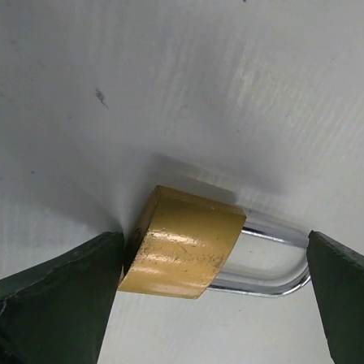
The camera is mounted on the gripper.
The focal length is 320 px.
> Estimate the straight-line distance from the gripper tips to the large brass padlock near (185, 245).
1.7 cm
